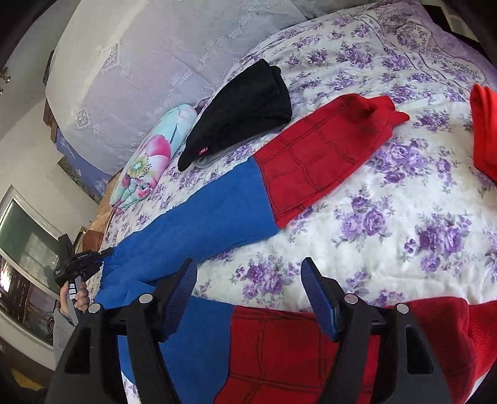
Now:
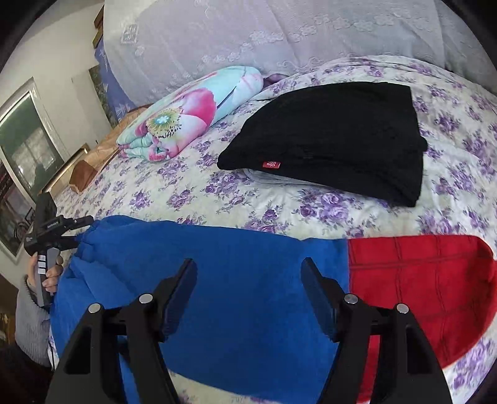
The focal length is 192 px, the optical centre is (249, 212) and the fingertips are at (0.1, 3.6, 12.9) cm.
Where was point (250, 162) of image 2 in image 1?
[193, 155]
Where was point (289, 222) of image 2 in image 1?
[222, 171]
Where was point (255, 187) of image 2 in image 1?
[204, 170]
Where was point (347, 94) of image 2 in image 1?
[236, 85]
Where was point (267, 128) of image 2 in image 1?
[197, 132]
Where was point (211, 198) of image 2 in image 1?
[183, 190]
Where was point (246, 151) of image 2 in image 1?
[189, 150]
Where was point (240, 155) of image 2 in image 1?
[187, 154]
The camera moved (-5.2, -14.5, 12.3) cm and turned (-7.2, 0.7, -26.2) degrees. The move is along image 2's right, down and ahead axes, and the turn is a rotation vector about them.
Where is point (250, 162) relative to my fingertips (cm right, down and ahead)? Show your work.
Match in image 1: (193, 155)
Lens distortion: too large to triangulate
Depth by eye ≈ 25.2 cm
Right of the camera = (x − centre x) × depth / focal length = (250 − 249) × 25.2 / 192 = 0.1 cm
Down from the camera = (y − centre y) × depth / focal length = (162 − 212) × 25.2 / 192 = -6.6 cm
Offset = (right, down, depth) − fingertips = (0.1, -6.6, 25.2) − (0.1, 3.6, 12.9) = (0.0, -10.2, 12.3) cm
Would closing now pinch that exact spot? no
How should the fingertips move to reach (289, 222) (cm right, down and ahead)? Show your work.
Match in image 1: (222, 171)
Lens distortion: small
Corrected for the turn = (222, 171) rotated by (7.2, -0.7, 26.2) degrees = (246, 137)
Parallax in y = 137 − 222 = -85 px
Pixels from centre = 137 − 212 = -75 px
Depth = (focal length × move down − pixels from centre × move ahead) / parallax = (192 × (-14.5) − (-75) × 12.3) / (-85) = (-2784 − (-922.5)) / (-85) = -1861.5 / (-85) = 21.9 cm
Right of the camera ≈ 4.6 cm
Down from the camera ≈ 1.3 cm
Offset = (right, down, depth) − fingertips = (4.6, 1.3, 21.9) − (0.1, 3.6, 12.9) = (4.5, -2.3, 9.0) cm
Would closing now pinch that exact spot? no
